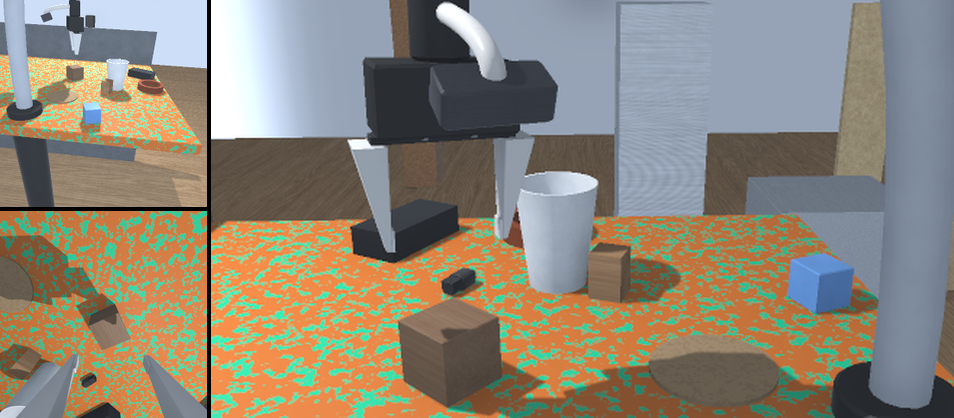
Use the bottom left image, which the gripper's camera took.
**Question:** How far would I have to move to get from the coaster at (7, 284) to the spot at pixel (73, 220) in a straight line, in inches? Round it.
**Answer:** Best guess: 6 in.

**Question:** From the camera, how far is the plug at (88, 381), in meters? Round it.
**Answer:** Roughly 0.28 m from the viewpoint.

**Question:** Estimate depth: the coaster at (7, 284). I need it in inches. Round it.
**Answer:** Roughly 8 in from the viewpoint.

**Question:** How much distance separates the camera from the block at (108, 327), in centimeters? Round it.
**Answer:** Looks like 19 cm.

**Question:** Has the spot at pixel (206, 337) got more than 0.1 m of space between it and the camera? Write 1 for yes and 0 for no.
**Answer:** 1

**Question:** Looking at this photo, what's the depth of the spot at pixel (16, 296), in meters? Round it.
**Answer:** The spot at pixel (16, 296) sits about 0.22 m away.

